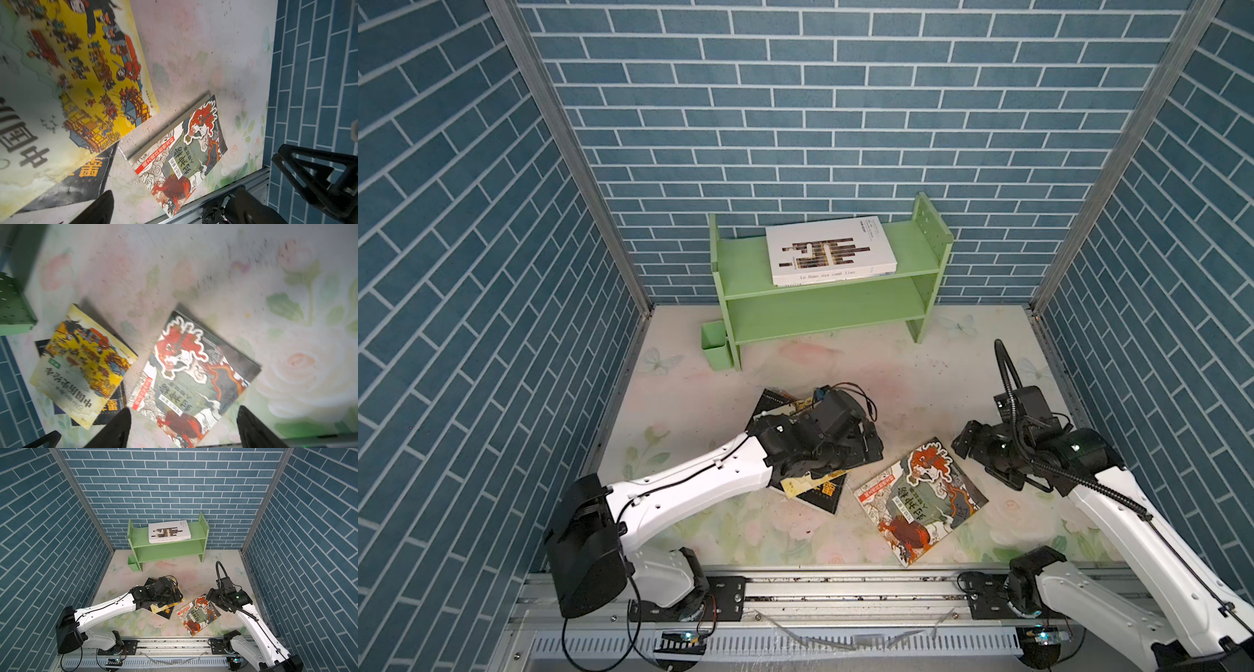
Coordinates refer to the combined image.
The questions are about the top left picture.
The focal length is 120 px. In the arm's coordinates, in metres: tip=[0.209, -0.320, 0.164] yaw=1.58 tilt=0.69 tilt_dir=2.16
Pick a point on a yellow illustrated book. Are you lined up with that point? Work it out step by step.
Yellow illustrated book: pixel (87, 67)
Where the gripper would land if it went straight down: (125, 142)
Offset right in the picture ≈ -0.049 m
Offset up in the picture ≈ 0.104 m
Picture right, in the arm's axes = (cos(yaw), sin(yaw)) = (cos(1.58), sin(1.58)) = (-0.009, 1.000)
Picture up, in the arm's axes = (-sin(yaw), cos(yaw)) = (-1.000, -0.009)
Move = offset right · picture right + offset up · picture up = -0.049 · (-0.009, 1.000) + 0.104 · (-1.000, -0.009) = (-0.104, -0.050) m
Target = tip + move = (0.209, -0.320) + (-0.104, -0.050) = (0.105, -0.370) m
Length of the move = √((-0.104)² + (-0.050)²) = 0.115 m
Lined up (within 0.02 m)? 0.115 ≥ 0.02, so no
